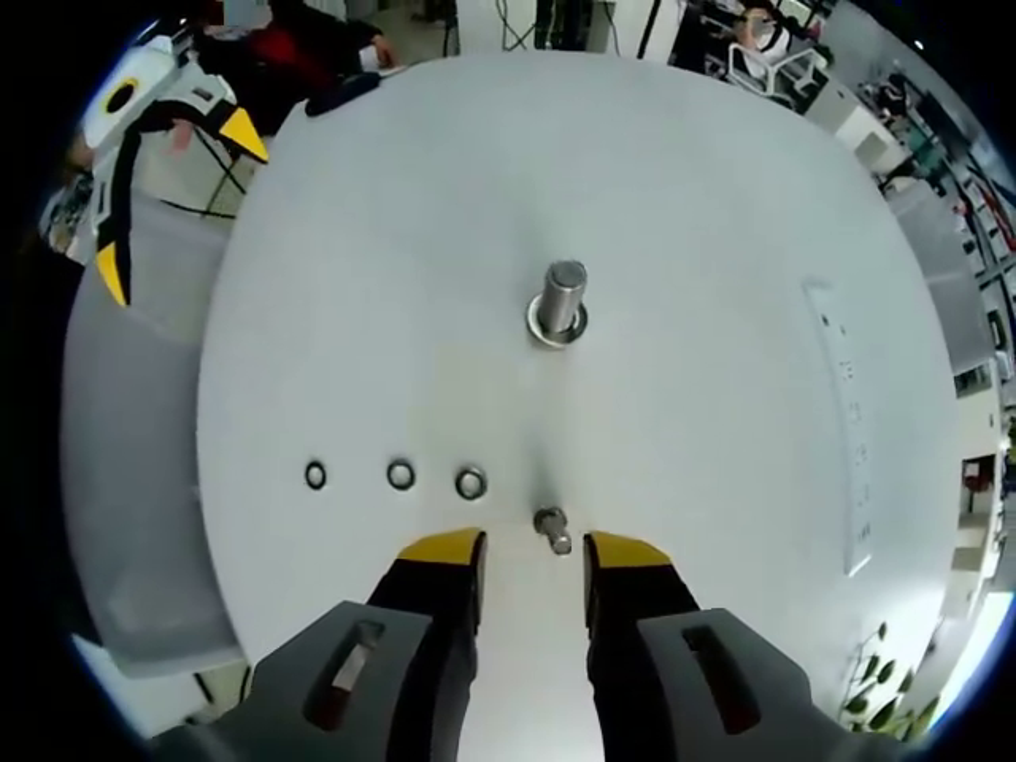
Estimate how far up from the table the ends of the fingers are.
I'd estimate 6.1 cm.
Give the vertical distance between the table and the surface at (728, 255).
It's 0.0 cm up.
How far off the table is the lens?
The camera is at 19.6 cm.
